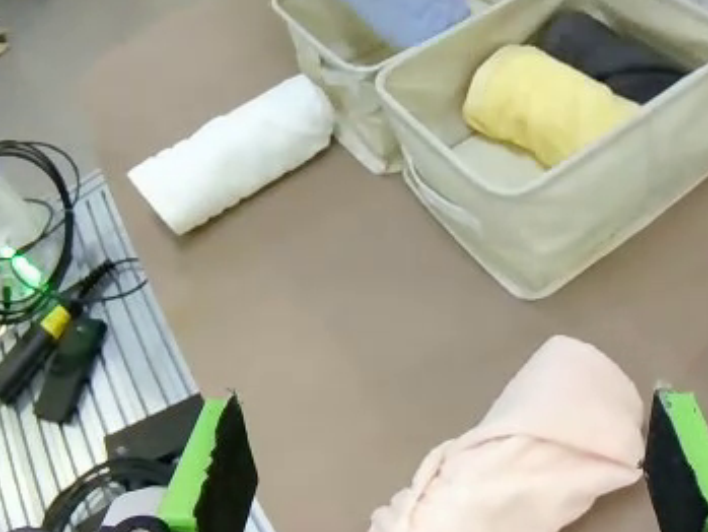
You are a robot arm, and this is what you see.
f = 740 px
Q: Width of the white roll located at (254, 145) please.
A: 3.4 in.
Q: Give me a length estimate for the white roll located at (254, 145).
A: 8.6 in.
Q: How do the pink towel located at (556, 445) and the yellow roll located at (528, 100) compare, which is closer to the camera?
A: The pink towel.
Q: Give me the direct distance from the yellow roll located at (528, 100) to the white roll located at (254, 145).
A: 11.3 in.
